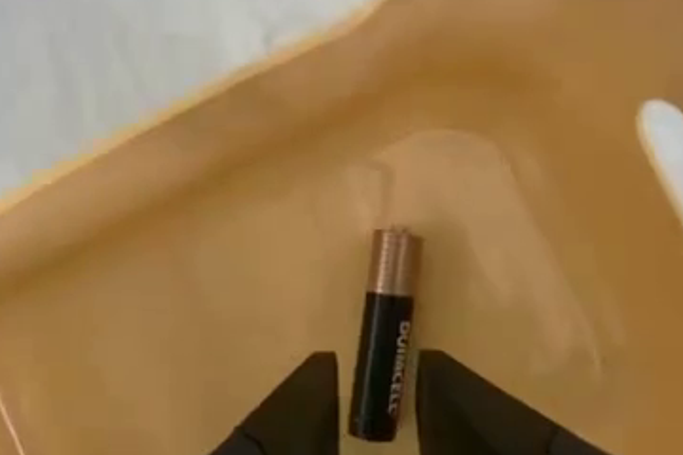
How far off is the dark cylindrical battery at (382, 368) from the hand's fingertips?
Answer: Around 1.5 cm
